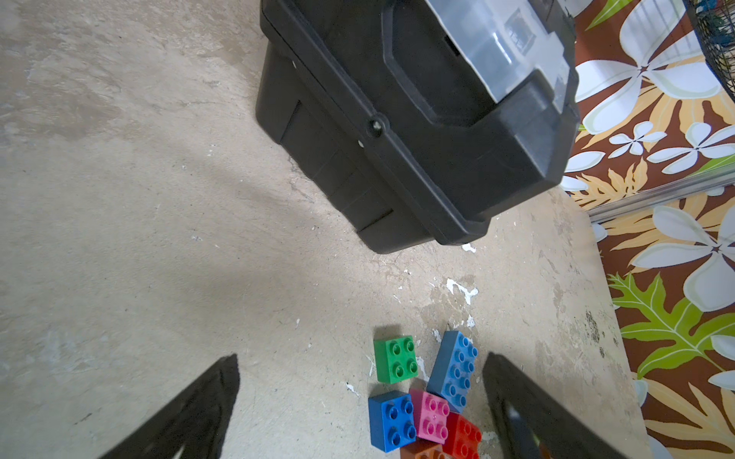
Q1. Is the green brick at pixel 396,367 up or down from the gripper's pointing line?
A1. down

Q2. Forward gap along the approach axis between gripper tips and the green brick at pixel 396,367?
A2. 80 millimetres

